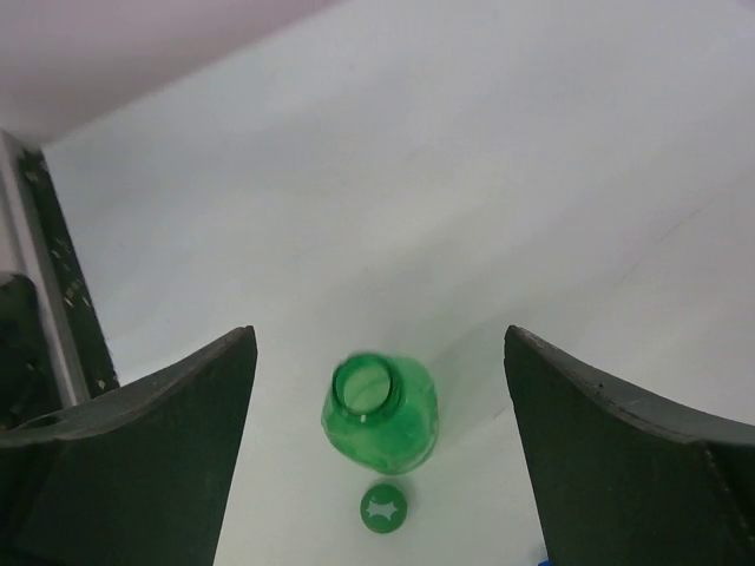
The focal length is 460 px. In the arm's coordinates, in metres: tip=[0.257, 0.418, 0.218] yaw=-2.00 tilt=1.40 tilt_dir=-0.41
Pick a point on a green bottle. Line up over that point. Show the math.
Green bottle: at (381, 401)
Going straight down, the gripper lands at: (392, 380)
Error right in the picture ≈ -0.006 m
Error up in the picture ≈ -0.007 m
Picture right, in the arm's axes = (cos(yaw), sin(yaw)) = (cos(-2.00), sin(-2.00)) = (-0.416, -0.909)
Picture up, in the arm's axes = (-sin(yaw), cos(yaw)) = (0.909, -0.416)
Move = error right * picture right + error up * picture up = -0.006 * (-0.416, -0.909) + (-0.007) * (0.909, -0.416) = (-0.004, 0.008) m
Goal = tip + move = (0.257, 0.418) + (-0.004, 0.008) = (0.253, 0.426) m
Length of the move = sqrt((-0.004)^2 + 0.008^2) = 0.009 m
Lined up already (within 0.02 m)? 0.009 < 0.02, so yes
